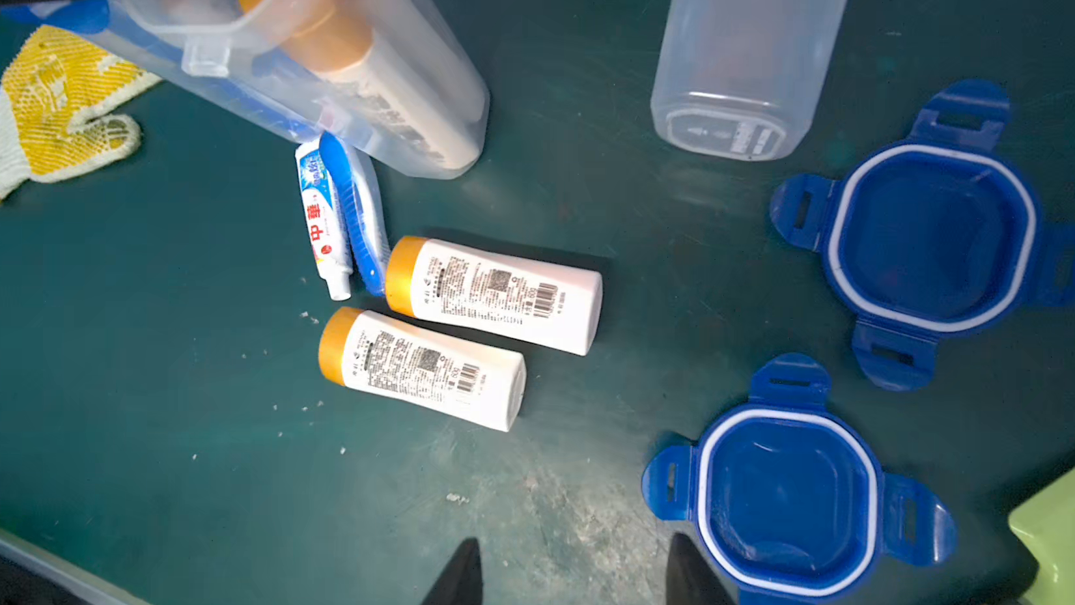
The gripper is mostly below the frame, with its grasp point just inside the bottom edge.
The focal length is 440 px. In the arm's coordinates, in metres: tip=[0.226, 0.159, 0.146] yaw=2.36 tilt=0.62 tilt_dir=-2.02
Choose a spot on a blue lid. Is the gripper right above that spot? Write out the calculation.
Blue lid: at (788, 501)
Where the gripper would land: (627, 456)
Error right in the picture ~ 0.076 m
Error up in the picture ~ -0.017 m
Picture right, in the arm's axes = (cos(yaw), sin(yaw)) = (cos(2.36), sin(2.36)) = (-0.710, 0.704)
Picture up, in the arm's axes = (-sin(yaw), cos(yaw)) = (-0.704, -0.710)
Move = error right * picture right + error up * picture up = 0.076 * (-0.710, 0.704) + (-0.017) * (-0.704, -0.710) = (-0.042, 0.066) m
Goal = tip + move = (0.226, 0.159) + (-0.042, 0.066) = (0.184, 0.225) m
Distance to move = sqrt((-0.042)**2 + 0.066**2) = 0.078 m
Lined up (within 0.02 m)? 0.078 >= 0.02, so no
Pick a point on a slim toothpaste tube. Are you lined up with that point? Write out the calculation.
Slim toothpaste tube: at (321, 223)
Where the gripper would land: (627, 456)
Error right in the picture ~ -0.177 m
Error up in the picture ~ 0.122 m
Picture right, in the arm's axes = (cos(yaw), sin(yaw)) = (cos(2.36), sin(2.36)) = (-0.710, 0.704)
Picture up, in the arm's axes = (-sin(yaw), cos(yaw)) = (-0.704, -0.710)
Move = error right * picture right + error up * picture up = -0.177 * (-0.710, 0.704) + 0.122 * (-0.704, -0.710) = (0.040, -0.211) m
Goal = tip + move = (0.226, 0.159) + (0.040, -0.211) = (0.266, -0.052) m
Distance to move = sqrt(0.040**2 + (-0.211)**2) = 0.215 m
Lined up (within 0.02 m)? 0.215 >= 0.02, so no
